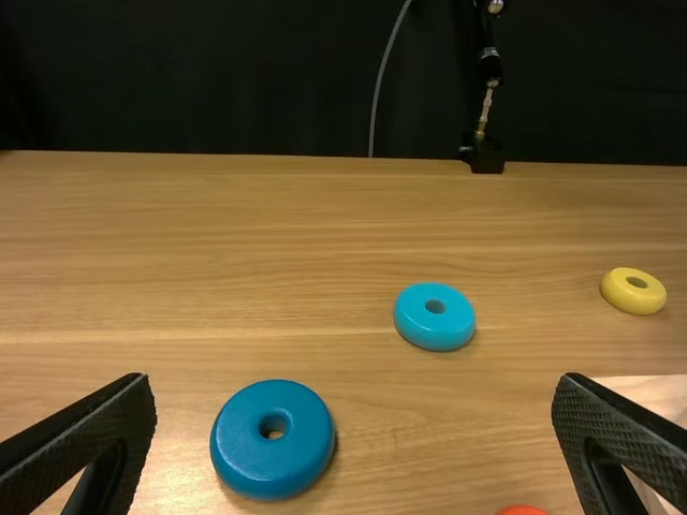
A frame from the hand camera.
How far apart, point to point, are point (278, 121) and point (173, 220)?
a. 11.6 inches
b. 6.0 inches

a.

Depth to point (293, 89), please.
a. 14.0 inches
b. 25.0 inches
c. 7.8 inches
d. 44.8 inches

b.

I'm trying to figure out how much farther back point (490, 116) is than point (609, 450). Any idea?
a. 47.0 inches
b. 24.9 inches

b.

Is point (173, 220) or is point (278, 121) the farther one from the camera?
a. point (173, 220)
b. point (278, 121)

b.

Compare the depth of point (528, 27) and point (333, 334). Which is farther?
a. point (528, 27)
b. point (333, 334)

a.

